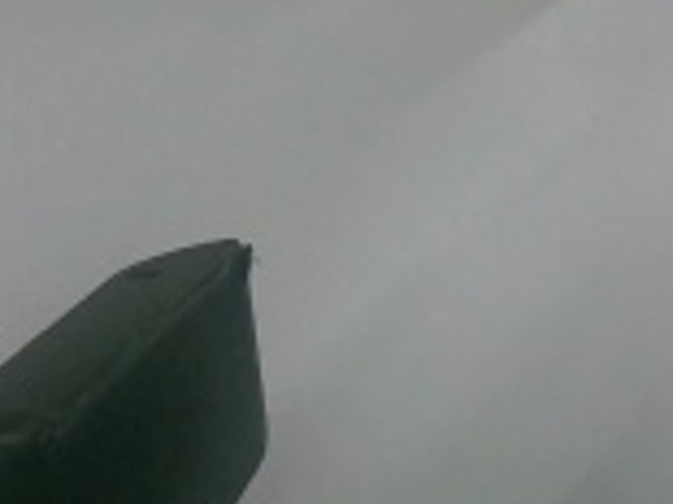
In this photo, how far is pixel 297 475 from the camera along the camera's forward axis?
0.143 m

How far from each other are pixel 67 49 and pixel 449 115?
8.9cm

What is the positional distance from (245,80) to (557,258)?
0.263ft

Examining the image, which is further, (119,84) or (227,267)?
(119,84)

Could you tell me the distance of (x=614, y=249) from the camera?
0.498 feet

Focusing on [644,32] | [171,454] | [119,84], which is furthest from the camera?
[119,84]

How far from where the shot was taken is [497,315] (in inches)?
5.93

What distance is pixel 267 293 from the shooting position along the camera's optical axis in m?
0.166

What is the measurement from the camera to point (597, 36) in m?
0.185

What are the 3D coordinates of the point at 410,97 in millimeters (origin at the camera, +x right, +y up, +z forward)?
(15, 30, 187)

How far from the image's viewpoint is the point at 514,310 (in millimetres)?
150

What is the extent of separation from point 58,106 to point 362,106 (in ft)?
0.209

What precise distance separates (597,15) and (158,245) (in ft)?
0.315

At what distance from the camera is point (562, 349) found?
0.143m

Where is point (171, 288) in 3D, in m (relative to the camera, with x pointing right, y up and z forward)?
(-0.015, -0.004, 0.095)

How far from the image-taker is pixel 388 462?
0.458 ft

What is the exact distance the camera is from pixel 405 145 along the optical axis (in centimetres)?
17.9

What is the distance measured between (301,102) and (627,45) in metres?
0.065

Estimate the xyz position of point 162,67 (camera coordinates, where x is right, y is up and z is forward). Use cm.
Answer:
(-3.4, 3.8, 21.2)

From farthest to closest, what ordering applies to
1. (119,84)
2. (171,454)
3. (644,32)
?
(119,84), (644,32), (171,454)

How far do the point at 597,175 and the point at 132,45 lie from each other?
0.107 meters
